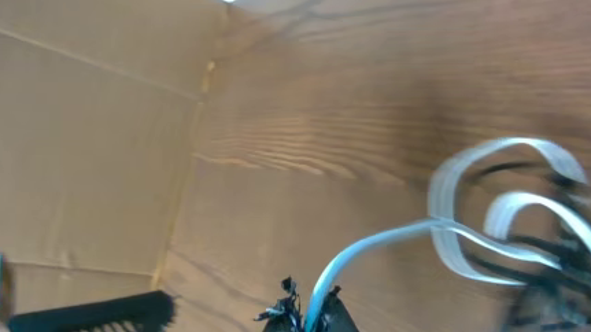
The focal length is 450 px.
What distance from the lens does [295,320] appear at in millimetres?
85

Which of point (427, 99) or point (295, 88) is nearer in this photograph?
point (427, 99)

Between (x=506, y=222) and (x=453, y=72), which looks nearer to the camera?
(x=506, y=222)

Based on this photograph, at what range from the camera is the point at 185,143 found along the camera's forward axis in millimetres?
934

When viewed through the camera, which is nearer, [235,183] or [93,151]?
[235,183]

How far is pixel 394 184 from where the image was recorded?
473mm

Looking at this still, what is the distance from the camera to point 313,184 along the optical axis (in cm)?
58.4

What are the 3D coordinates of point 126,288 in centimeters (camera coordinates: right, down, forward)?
(-33.8, 24.6, 88.6)

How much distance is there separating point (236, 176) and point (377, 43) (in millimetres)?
335

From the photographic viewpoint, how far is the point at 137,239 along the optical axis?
0.89m

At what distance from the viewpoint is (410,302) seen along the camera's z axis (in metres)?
0.42

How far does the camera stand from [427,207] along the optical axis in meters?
0.43

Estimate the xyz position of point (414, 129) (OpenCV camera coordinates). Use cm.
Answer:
(12.5, -3.8, 46.8)

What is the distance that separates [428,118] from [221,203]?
1.420ft

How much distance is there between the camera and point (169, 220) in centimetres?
92.5

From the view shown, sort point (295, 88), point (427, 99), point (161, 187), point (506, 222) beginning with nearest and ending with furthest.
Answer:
1. point (506, 222)
2. point (427, 99)
3. point (295, 88)
4. point (161, 187)

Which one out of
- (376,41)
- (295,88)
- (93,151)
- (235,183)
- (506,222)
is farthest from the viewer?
(93,151)

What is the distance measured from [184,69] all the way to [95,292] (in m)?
0.48

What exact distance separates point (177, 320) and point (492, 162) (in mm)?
638

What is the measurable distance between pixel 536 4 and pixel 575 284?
23.9cm

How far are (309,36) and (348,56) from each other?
11.6 centimetres

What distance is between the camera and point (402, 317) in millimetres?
425

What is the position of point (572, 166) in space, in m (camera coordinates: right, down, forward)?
(0.210, 0.001, 0.336)
